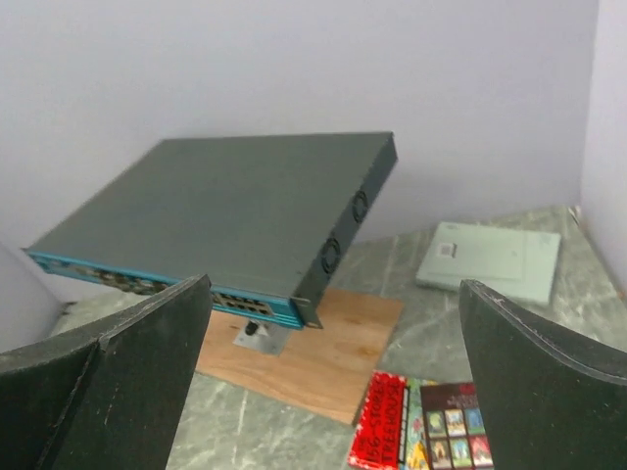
Let me know whether the surface at 576,126 is farther from the camera than 110 cm. Answer yes or no.
no
What depth does the camera see the surface at 613,105 at? Give it in cm. Roughly is fine.
55 cm
depth of the surface at 265,215
Give it in cm. Roughly is fine.
49 cm
Taking 100 cm as the threshold, is the surface at 296,364 beyond it from the camera? Answer yes or no.
no
Quick one: depth of the surface at 500,328? Give it in cm. Roughly is fine.
10 cm
The surface at 76,127 — depth? Give it in cm. Roughly is fine.
77 cm
how far is it the surface at 576,126 to the surface at 12,51
Give it in cm. Roughly is fine.
90 cm
